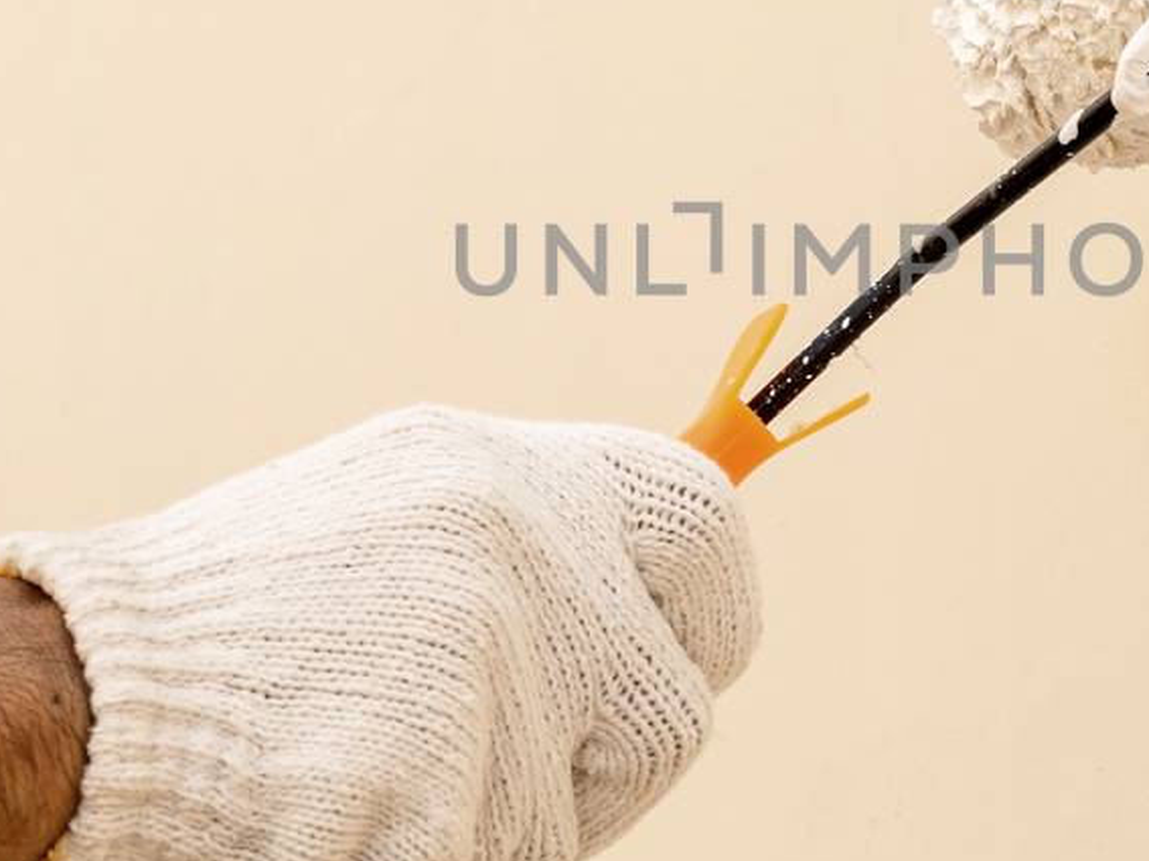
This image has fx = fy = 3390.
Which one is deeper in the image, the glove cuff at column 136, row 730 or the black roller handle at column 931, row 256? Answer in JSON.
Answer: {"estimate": "black roller handle"}
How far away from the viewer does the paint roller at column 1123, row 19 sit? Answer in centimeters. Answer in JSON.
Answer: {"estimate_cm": 75.1}
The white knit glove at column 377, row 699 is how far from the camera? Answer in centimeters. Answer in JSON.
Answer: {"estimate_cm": 65.8}
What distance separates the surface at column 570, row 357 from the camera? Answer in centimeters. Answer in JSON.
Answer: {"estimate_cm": 97.2}
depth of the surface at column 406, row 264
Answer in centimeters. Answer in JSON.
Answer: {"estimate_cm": 102.2}
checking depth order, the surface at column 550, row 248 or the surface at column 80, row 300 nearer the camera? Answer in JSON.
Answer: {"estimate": "surface at column 550, row 248"}
